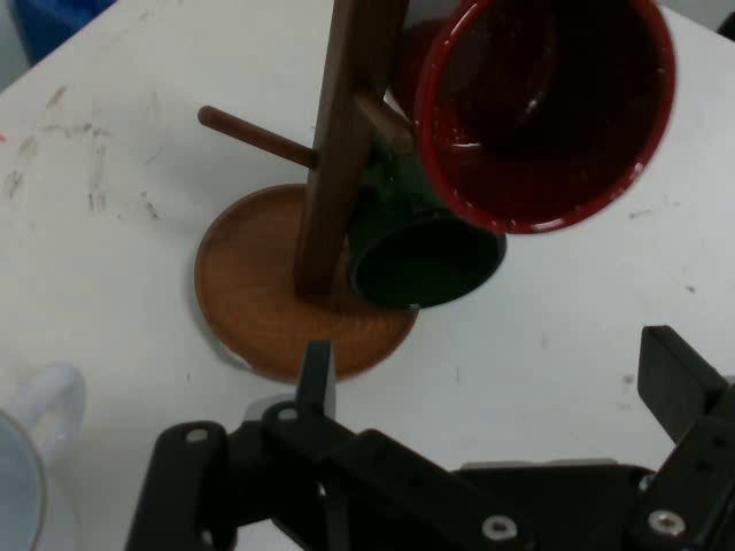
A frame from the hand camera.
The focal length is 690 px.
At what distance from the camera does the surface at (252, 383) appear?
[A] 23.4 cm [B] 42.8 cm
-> B
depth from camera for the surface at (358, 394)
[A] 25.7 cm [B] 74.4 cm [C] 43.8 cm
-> C
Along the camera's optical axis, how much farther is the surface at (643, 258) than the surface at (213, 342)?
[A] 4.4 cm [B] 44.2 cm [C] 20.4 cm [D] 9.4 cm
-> D
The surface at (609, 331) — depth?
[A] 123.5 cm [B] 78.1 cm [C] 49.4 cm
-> C
